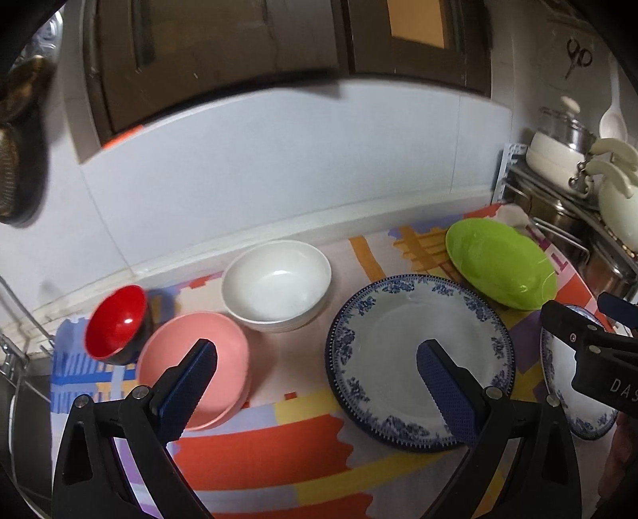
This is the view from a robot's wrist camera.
Question: Where along the depth axis is the surface at 491,330, counting from the camera? (in m) Round it.
Answer: 0.22

Question: Need depth of the surface at 267,173 from the camera. (in m) Round it.
Answer: 0.29

Question: Is the surface at 251,440 farther from the camera than the surface at 360,302, or is it the other way around?
Answer: surface at 360,302

Question: Estimate the distance from the camera to the surface at 164,386. (in m) Round it.
Answer: 0.07

